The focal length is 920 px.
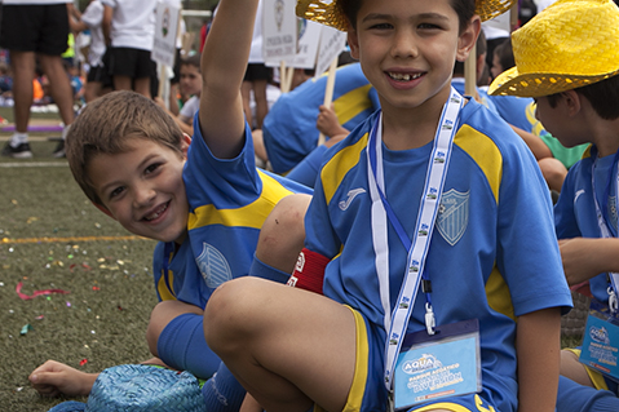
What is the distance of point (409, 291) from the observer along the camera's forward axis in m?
1.78

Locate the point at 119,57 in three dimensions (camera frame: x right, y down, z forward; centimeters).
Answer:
(-174, -136, 869)

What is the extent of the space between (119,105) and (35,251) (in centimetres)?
240

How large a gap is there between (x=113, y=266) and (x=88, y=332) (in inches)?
43.9

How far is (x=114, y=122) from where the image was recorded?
2.40m

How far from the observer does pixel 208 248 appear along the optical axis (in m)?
2.49

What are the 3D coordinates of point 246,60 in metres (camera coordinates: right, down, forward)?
(-0.15, -0.35, 2.23)

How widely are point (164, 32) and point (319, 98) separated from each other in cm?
405

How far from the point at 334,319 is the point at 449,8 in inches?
25.9

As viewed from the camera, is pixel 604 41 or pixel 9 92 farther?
pixel 9 92

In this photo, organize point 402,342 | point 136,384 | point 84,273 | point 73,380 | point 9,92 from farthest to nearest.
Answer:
point 9,92
point 84,273
point 73,380
point 136,384
point 402,342

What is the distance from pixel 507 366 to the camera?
179 centimetres

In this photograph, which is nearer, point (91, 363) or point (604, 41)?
point (604, 41)

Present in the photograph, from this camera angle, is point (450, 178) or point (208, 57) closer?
point (450, 178)

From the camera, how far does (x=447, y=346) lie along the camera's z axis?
176 cm

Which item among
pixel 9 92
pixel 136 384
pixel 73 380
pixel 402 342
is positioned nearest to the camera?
pixel 402 342

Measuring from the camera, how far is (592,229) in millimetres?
2427

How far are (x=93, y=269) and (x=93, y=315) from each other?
2.77ft

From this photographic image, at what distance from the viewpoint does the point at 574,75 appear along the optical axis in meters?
2.29

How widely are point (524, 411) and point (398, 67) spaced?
72 cm

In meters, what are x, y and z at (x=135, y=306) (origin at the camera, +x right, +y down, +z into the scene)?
(-0.66, 0.39, 3.59)

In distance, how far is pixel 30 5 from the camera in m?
7.98

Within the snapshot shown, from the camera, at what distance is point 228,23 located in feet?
6.94
